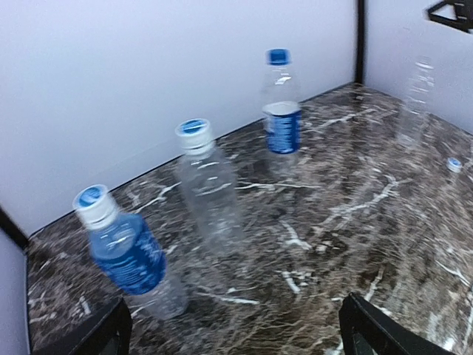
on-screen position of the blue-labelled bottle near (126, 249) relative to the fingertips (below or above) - Above
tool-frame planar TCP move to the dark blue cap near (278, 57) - 0.064 m right; 0.111 m up
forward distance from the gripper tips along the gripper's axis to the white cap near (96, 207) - 0.092 m
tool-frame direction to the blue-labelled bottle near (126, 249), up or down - Down
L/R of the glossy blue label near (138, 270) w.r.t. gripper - Left
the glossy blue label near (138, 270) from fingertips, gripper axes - 0.088 m left; 0.077 m down; 0.097 m forward
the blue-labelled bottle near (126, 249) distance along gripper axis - 0.094 m
